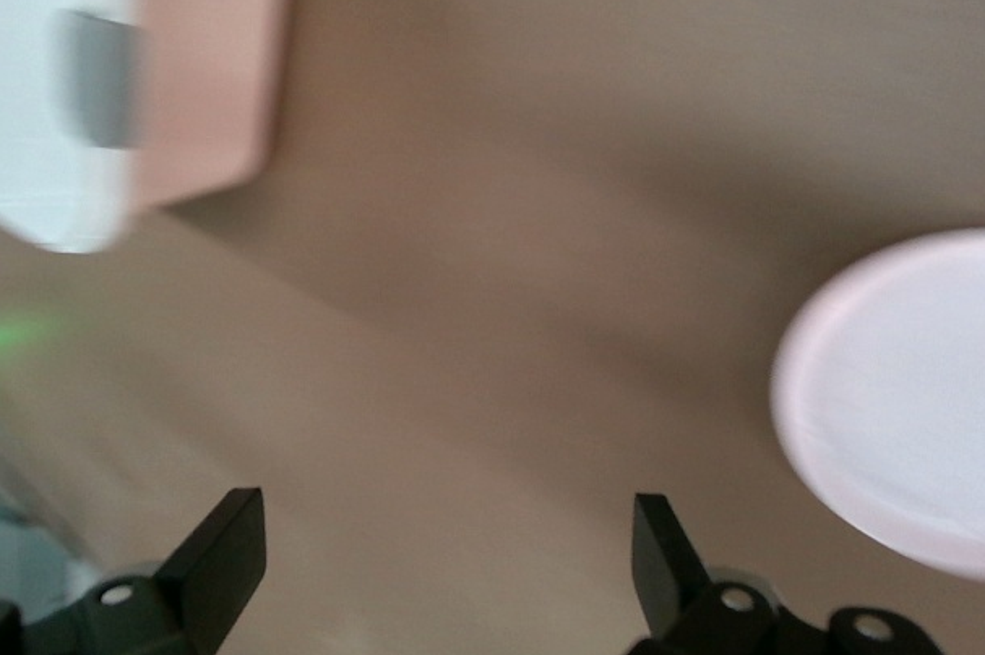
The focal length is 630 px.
<question>left or right of the jaws: the pink plate at (914, 393)
Answer in JSON.</question>
<answer>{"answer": "right"}</answer>
<question>I'd like the distance from the camera to the pink plate at (914, 393). Use cm. Answer in JSON.</question>
<answer>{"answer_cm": 33.4}</answer>
